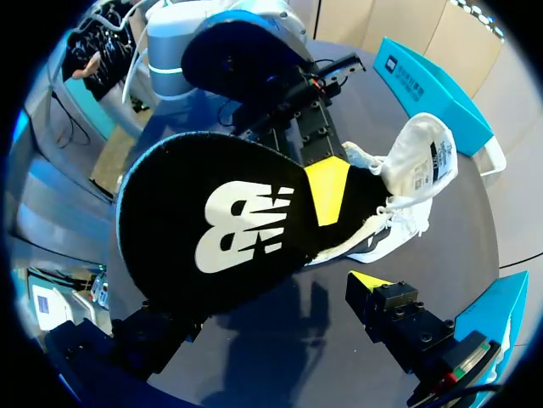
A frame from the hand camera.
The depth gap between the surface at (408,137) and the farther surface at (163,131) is 16.3 centimetres.
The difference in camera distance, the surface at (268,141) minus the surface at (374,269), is -7.8 centimetres.
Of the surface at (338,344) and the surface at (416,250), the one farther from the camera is the surface at (416,250).
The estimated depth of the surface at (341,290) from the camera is 20.0 centimetres.
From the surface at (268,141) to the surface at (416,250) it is 26.4 centimetres.
